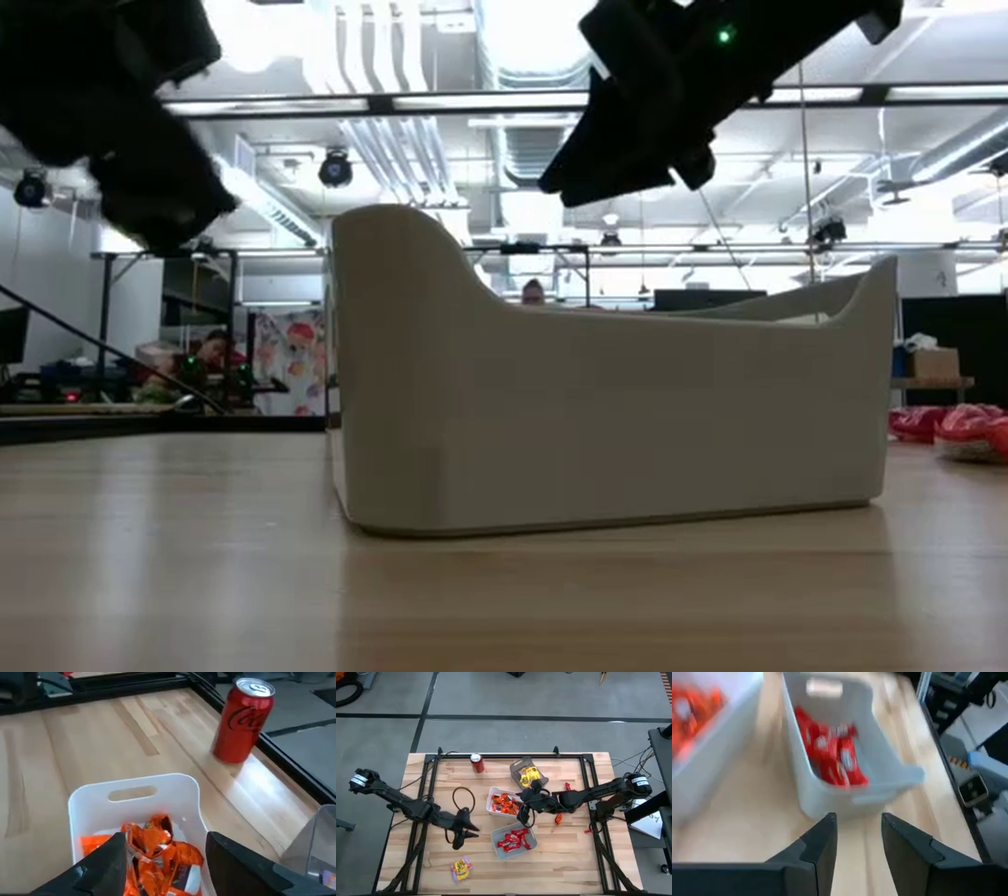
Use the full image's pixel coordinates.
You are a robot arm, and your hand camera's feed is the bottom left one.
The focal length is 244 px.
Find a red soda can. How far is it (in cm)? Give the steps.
Position in the image: (243, 720)
Opposite edges: (222, 711), (260, 730)
Size in pixels = √((260 − 222)² + (730 − 711)²) = 42 px
Real size ≈ 6.3 cm
Depth = focal length × real size ÷ size in pixels = 244 × 6.3 ÷ 42 = 36.6 cm
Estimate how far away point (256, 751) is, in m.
0.446
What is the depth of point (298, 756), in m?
1.912
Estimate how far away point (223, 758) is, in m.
0.405
